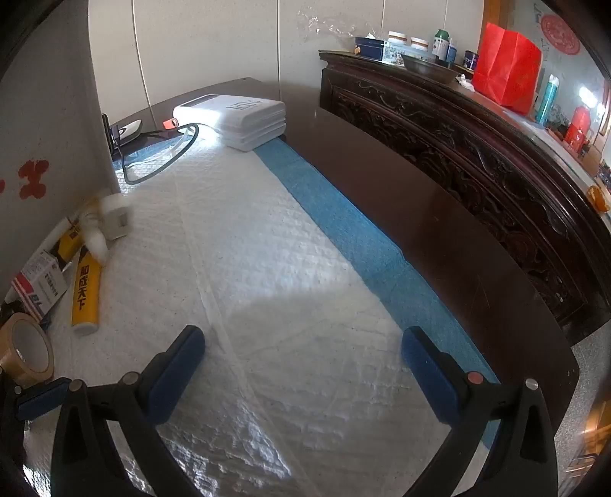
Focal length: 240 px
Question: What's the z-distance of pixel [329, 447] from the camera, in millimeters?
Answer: The depth is 78 mm.

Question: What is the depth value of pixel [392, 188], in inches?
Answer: 7.1 in from the camera.

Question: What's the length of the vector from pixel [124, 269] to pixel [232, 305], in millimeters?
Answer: My estimate is 92 mm.

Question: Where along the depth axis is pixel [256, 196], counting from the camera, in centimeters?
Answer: 17.3 cm.

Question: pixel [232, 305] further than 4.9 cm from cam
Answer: yes

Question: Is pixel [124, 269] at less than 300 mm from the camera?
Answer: yes

